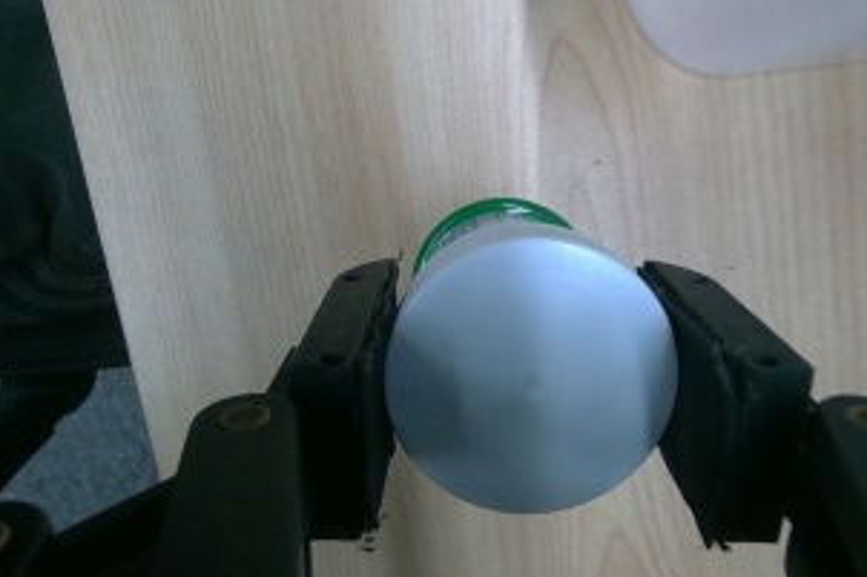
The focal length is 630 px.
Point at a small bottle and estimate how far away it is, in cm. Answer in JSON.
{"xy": [529, 363], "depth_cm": 8.4}
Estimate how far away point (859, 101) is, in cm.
17.2
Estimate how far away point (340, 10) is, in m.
0.165
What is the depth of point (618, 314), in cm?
8.4
